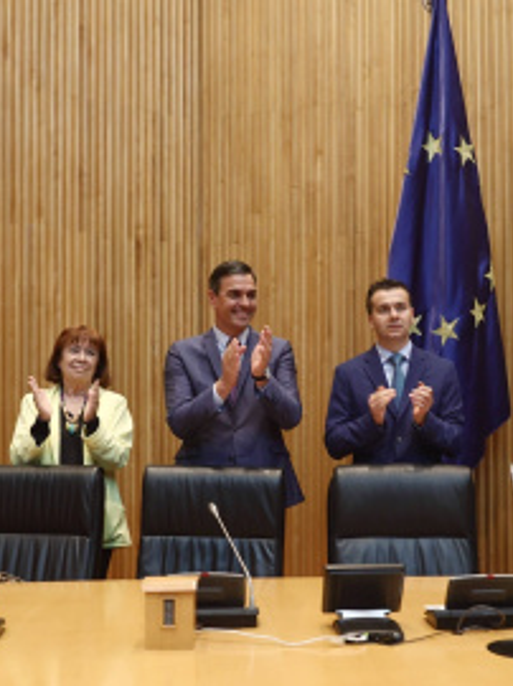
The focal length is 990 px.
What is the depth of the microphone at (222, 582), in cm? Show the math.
Edges: (213, 502), (209, 629)
Real size across the line of sight ≈ 27.6 cm
Size in the image = √((213 − 209)² + (629 − 502)²) = 127 px
Depth = focal length × real size / size in the image = 990 × 27.6 / 127 = 215.1 cm
